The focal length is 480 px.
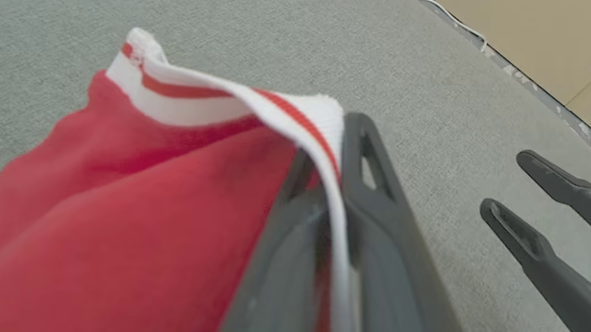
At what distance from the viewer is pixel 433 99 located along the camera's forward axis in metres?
0.414

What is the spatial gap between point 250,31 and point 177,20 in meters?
0.056

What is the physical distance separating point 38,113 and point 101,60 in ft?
0.186

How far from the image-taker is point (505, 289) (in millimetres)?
333

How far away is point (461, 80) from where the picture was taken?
1.494 feet

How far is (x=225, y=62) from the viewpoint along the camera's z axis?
0.341 meters

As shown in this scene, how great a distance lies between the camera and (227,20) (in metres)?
0.374

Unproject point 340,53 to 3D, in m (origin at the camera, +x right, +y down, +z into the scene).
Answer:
(0.036, -0.096, 0.400)

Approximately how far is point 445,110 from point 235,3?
0.669ft

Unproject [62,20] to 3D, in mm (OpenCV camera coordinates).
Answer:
(-157, -97, 317)

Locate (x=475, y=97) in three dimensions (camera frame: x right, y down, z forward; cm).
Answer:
(16.9, -6.4, 44.6)

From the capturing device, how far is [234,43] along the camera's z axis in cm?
35.9

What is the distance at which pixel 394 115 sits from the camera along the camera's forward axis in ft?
1.244

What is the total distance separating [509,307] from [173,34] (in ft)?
0.976

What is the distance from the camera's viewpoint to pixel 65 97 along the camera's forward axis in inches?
11.03

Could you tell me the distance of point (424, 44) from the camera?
468 mm

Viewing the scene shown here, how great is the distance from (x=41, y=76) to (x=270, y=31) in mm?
171
